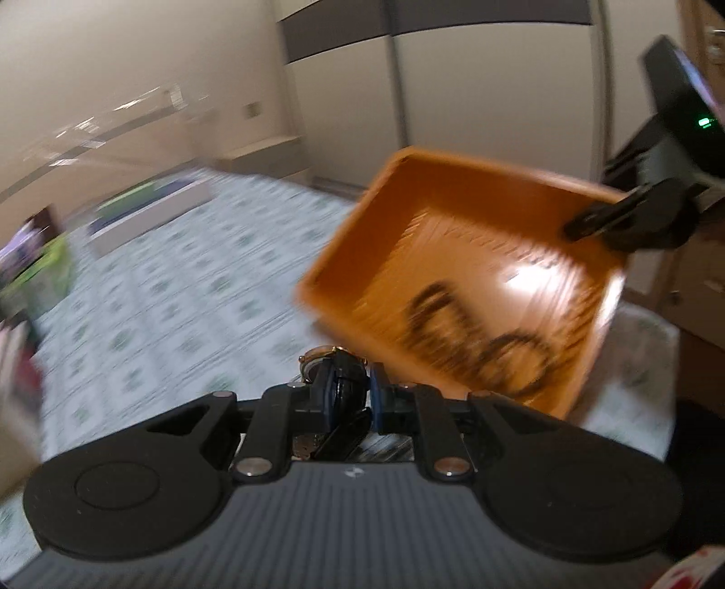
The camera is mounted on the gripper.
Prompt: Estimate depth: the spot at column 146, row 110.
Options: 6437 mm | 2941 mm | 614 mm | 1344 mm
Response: 1344 mm

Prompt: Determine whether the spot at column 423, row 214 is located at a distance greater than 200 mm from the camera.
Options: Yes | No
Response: Yes

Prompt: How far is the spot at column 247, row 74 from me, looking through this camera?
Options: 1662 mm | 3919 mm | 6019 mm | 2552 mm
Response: 1662 mm

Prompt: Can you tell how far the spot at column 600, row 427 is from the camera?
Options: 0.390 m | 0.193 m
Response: 0.193 m

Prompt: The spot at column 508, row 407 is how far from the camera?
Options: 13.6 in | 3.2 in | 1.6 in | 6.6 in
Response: 3.2 in

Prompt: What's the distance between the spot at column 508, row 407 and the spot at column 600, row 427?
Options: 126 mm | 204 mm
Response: 204 mm

